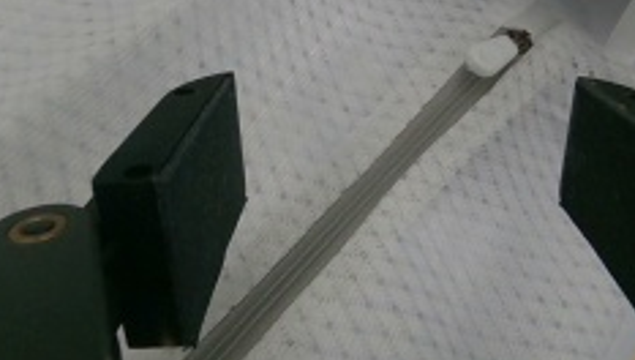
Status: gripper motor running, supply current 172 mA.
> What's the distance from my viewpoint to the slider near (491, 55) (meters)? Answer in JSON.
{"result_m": 0.175}
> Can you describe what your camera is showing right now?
I'm looking down at pale fabric with a mesh-like pattern, crossed diagonally by a grey ridged strip that looks like a zipper. Near the strip's upper end is a small white piece with something dark beside it. My two dark gripper fingers are open on either side of the view.
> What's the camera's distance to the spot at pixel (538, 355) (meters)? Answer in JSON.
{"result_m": 0.167}
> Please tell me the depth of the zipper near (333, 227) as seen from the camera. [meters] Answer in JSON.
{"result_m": 0.169}
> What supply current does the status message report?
The status message reports a supply current of 172 mA.
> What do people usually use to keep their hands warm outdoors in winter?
Gloves or mittens
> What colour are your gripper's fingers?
My gripper's fingers are a very dark, nearly black colour.
